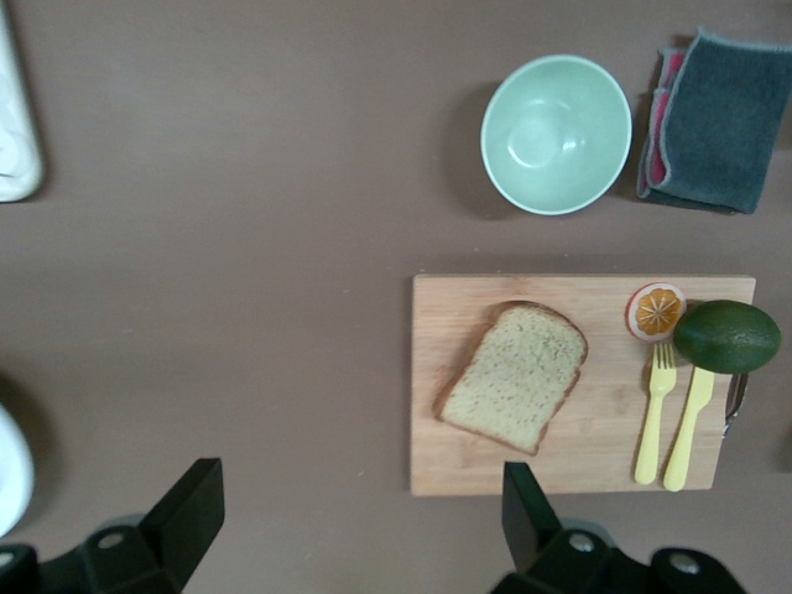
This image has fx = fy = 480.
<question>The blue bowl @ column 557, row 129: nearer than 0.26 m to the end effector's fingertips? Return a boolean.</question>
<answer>False</answer>
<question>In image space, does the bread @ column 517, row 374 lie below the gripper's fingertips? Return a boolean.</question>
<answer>False.</answer>
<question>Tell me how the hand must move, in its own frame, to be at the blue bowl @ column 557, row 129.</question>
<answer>It's 0.15 m right, 0.18 m up and 0.27 m forward.</answer>
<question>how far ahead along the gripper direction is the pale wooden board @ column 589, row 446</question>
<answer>Still 0.32 m.</answer>
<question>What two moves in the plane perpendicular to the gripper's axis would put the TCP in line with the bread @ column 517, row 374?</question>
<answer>To center the bread @ column 517, row 374 on the tool axis, the gripper moves 0.13 m right and 0.05 m down.</answer>
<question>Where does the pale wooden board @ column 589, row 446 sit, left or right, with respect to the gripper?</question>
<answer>Right, that's it.</answer>
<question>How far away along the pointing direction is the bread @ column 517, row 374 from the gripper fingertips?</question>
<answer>About 0.29 m along the axis.</answer>
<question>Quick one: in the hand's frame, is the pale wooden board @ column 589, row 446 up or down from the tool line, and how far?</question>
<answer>Move 0.13 m down.</answer>
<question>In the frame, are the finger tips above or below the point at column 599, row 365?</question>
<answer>In the frame, the finger tips are below the point at column 599, row 365.</answer>
